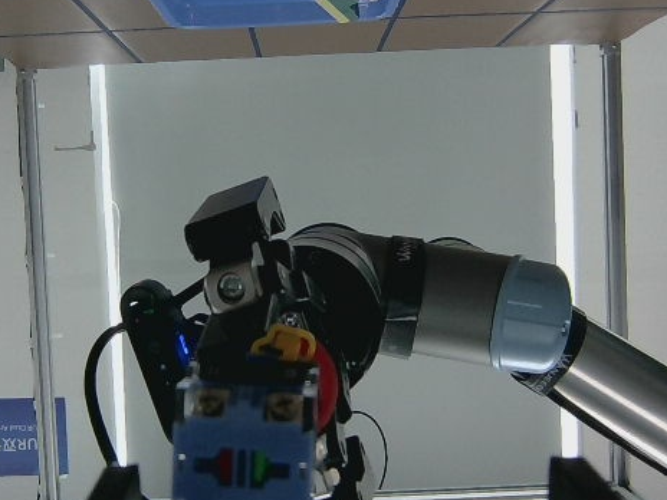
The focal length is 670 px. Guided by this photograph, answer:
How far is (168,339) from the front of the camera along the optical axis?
33.9cm

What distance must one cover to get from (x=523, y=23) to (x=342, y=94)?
1160 mm

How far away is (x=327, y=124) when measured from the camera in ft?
7.589

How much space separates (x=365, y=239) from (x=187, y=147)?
198.1 centimetres

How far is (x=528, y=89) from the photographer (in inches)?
91.15

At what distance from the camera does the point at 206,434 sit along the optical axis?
0.509 feet

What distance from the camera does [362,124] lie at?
7.597 ft

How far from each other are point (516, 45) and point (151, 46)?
0.714 meters

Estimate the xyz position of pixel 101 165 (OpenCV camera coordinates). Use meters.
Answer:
(-0.820, -0.297, 2.313)

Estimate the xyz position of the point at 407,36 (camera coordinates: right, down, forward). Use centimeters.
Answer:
(13.6, -39.3, 123.4)

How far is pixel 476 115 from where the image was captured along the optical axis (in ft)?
7.611

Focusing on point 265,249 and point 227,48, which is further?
point 227,48

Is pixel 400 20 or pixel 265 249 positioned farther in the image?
pixel 400 20

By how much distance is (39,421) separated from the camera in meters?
1.307

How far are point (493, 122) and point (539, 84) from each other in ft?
0.659

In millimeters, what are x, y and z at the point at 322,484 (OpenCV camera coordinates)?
(-4, 87, 250)

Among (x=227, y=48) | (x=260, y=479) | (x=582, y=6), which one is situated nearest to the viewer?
(x=260, y=479)

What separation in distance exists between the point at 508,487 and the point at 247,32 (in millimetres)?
1044

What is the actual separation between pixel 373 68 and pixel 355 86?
0.086m

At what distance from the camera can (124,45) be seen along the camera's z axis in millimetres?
1181

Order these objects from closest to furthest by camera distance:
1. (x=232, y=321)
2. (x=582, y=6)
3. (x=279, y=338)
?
(x=279, y=338)
(x=232, y=321)
(x=582, y=6)

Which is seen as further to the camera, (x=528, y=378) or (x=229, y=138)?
(x=229, y=138)

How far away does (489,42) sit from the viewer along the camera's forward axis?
1.324m
